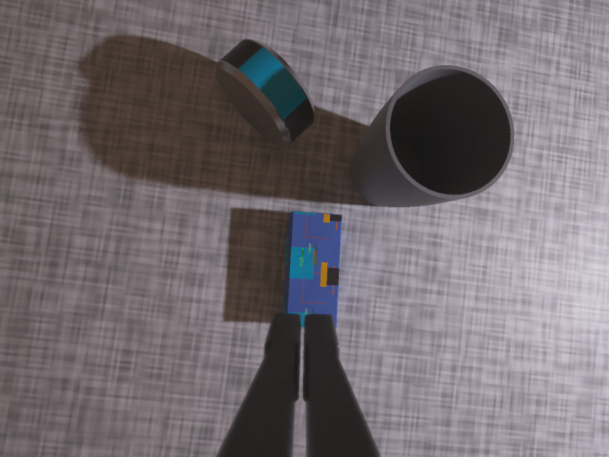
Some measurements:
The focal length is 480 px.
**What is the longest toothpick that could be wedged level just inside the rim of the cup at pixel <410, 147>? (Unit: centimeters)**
8.2

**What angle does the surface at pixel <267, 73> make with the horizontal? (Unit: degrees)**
2

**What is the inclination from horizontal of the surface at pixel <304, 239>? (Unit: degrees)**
0

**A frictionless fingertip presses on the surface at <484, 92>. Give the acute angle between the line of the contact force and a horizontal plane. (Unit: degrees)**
1

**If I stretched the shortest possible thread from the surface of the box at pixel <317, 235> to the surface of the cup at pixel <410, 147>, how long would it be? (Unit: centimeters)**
2.9

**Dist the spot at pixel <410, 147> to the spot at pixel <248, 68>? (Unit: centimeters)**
17.4

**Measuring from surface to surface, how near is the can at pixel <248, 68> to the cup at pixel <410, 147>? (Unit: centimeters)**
4.1

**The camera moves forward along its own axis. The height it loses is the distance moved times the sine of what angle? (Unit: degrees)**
81

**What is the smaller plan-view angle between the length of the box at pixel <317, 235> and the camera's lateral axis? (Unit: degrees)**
87

